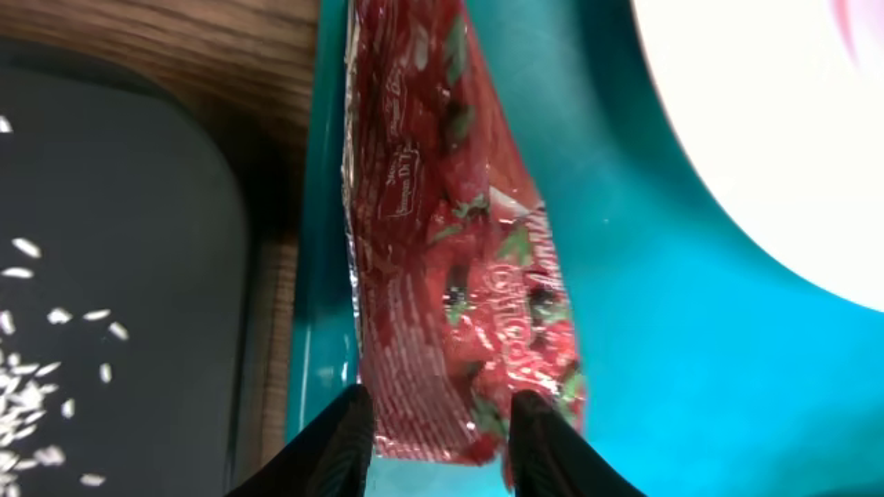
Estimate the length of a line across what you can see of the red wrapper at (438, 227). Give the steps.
Actual size ~ 4.2 cm
Edges: (350, 244), (543, 208)
Apparent size = sqrt((543 - 350)**2 + (244 - 208)**2) = 196 px
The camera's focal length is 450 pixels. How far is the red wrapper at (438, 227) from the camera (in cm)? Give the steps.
Depth = focal length * actual size / apparent size = 450 * 4.2 / 196 = 9.6 cm
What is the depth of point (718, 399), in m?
0.129
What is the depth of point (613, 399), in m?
0.129
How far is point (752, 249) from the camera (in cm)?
11.5
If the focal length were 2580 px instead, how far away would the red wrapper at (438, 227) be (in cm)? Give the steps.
Depth = focal length * actual size / apparent size = 2580 * 4.2 / 196 = 55.3 cm
